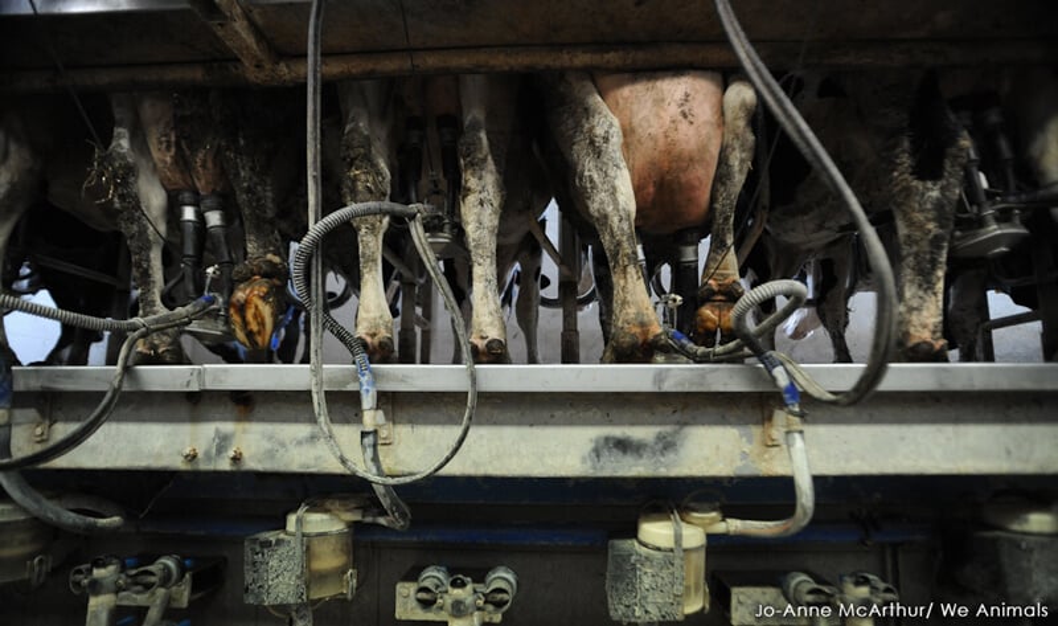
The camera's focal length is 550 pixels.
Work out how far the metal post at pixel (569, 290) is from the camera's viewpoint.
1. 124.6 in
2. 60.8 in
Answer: 2
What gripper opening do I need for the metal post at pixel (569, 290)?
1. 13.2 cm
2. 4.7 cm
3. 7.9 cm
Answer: 2
